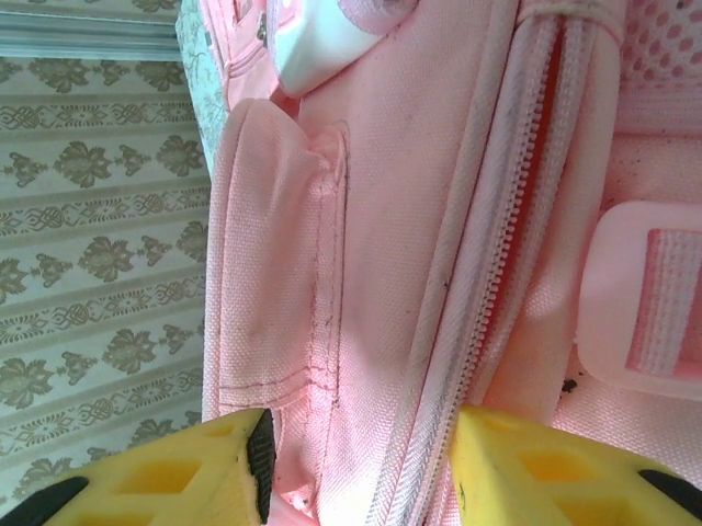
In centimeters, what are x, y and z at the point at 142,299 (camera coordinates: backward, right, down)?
(-64.6, -32.2, 5.6)

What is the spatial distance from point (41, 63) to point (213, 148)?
0.920ft

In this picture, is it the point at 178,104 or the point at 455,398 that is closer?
the point at 455,398

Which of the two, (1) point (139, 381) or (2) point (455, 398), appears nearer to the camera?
(2) point (455, 398)

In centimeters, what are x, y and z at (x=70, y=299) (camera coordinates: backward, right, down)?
(-59.9, -40.1, 5.2)

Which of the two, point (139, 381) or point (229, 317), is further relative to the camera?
point (139, 381)

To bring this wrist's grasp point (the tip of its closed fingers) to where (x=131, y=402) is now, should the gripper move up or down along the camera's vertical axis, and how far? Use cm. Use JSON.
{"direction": "down", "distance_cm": 17.2}

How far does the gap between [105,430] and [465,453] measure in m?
0.682

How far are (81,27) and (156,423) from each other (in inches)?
23.06

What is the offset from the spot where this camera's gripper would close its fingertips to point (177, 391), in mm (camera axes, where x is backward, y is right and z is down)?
(-568, -276, 165)

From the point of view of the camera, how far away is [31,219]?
0.581 meters

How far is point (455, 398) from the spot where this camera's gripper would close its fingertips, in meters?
0.023

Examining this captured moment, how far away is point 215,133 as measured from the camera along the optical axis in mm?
560

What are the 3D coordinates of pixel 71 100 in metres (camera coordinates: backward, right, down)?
(-0.615, -0.410, -0.236)

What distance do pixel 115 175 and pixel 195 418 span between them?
39.3 cm

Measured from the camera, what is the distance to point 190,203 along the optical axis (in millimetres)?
691

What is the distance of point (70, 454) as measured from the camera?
58.7 centimetres

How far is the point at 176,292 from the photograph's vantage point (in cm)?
67.1

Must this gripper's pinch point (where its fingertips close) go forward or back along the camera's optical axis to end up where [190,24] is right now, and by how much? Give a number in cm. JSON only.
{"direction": "forward", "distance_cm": 45.9}

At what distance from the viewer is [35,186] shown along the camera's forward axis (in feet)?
1.923

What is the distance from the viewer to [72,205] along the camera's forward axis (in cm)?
60.7

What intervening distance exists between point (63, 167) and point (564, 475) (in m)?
0.719

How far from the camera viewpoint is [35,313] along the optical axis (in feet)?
1.893

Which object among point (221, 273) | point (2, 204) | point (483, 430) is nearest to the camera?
point (483, 430)

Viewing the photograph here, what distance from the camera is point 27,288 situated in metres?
0.574

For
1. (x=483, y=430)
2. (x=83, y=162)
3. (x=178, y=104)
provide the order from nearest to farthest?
(x=483, y=430)
(x=83, y=162)
(x=178, y=104)

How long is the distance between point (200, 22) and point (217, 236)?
51.0cm
